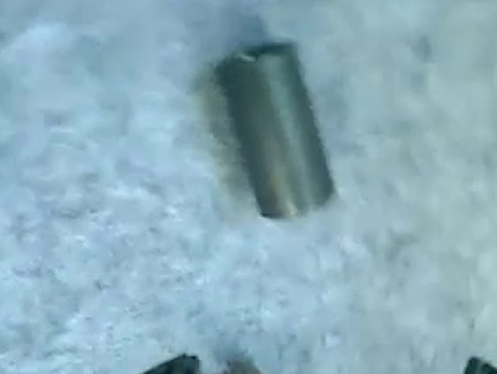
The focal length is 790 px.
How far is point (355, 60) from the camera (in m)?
0.178
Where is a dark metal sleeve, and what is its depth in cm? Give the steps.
Position in the image: (259, 78)
Edges: (251, 49), (303, 212)
Size in pixels = √((303 - 251)² + (212 - 49)²) = 171 px
True size ≈ 3.6 cm
Distance from the camera = focal length · true size / size in pixels = 790 · 3.6 / 171 = 16.6 cm
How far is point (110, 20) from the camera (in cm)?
16.3
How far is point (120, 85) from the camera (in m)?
0.168
